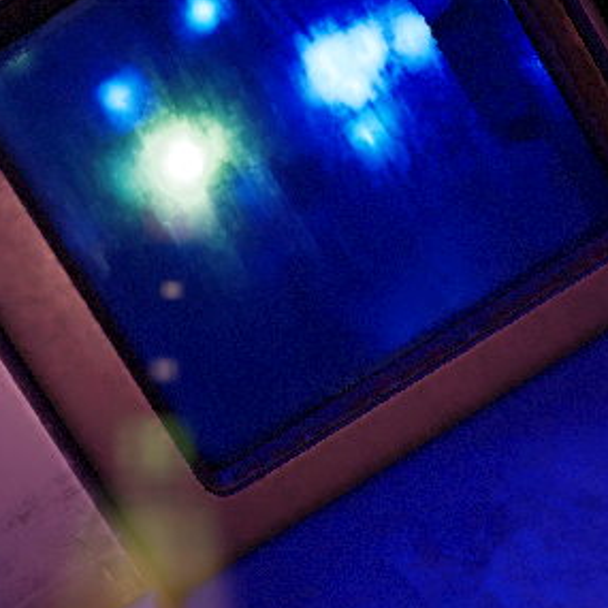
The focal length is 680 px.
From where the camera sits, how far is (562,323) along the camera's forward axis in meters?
1.59

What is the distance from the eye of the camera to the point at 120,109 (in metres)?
1.55

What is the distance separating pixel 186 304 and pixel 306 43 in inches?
26.1

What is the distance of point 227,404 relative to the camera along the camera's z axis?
63.9 inches

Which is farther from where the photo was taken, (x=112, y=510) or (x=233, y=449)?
(x=233, y=449)

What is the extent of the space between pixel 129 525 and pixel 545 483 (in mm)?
805

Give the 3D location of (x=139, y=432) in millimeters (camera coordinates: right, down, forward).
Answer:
(-352, 272, 1404)

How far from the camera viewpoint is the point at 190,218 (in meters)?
1.59

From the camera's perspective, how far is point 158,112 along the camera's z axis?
5.13 ft

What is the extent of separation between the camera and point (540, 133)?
1.76 metres

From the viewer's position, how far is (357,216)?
5.50 feet

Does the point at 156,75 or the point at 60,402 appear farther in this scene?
the point at 156,75

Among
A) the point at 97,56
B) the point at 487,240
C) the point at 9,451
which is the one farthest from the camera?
the point at 487,240

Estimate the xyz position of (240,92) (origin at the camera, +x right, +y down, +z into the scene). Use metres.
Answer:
(-0.16, -0.49, 1.60)

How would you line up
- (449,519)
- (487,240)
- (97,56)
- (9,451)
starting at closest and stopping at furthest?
(9,451) → (449,519) → (97,56) → (487,240)

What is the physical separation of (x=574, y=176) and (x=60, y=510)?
1401mm

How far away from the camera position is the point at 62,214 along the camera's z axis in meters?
1.52

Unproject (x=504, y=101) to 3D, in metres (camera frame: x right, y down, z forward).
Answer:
(0.45, -0.47, 1.74)

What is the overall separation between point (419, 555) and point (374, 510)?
0.16m

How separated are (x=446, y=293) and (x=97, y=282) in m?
0.83

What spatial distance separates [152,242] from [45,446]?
1.81 ft

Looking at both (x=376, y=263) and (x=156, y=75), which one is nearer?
(x=156, y=75)

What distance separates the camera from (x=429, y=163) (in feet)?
5.60
